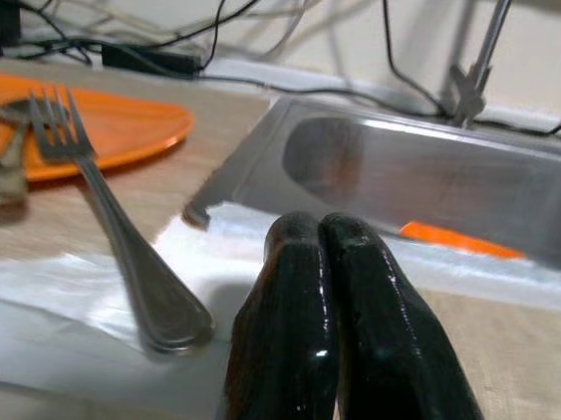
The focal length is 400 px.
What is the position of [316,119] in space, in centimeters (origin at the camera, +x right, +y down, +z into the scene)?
(4.5, -11.5, 50.0)

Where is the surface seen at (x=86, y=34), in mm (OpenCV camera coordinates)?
(-305, -276, 617)

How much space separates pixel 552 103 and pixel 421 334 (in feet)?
2.303

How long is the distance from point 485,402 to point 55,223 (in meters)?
0.160

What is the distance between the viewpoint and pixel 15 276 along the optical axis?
0.128 meters

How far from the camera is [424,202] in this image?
0.577 metres

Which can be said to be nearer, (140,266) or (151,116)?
(140,266)

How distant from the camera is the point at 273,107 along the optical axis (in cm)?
48.5

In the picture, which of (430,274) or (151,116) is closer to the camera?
(430,274)

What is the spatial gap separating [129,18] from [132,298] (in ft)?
1.986

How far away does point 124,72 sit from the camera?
0.565m

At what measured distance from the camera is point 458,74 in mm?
522

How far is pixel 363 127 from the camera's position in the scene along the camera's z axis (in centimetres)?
53.7

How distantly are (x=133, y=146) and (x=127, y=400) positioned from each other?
0.155 metres

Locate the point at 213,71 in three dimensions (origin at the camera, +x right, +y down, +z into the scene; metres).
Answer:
(-0.104, -0.216, 0.611)

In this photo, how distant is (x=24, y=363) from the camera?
0.375 ft

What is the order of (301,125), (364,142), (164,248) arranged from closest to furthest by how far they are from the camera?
1. (164,248)
2. (301,125)
3. (364,142)

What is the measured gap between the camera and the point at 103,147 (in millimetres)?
232

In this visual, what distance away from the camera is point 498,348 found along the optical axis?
0.127 metres

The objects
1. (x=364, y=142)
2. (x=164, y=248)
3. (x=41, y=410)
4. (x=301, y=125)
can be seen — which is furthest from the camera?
(x=364, y=142)

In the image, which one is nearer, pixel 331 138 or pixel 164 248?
pixel 164 248

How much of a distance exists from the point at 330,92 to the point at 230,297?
0.537 meters

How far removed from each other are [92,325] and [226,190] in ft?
0.377
